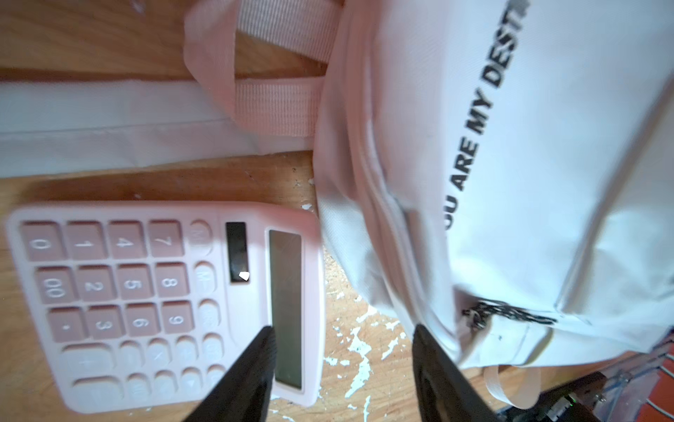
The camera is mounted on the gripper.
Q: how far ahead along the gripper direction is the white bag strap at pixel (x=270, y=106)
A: Around 8.2 centimeters
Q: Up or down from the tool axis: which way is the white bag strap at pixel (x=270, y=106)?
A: Up
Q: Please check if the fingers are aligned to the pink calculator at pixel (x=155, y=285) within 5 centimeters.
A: No
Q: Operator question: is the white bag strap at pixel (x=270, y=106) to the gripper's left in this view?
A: Yes
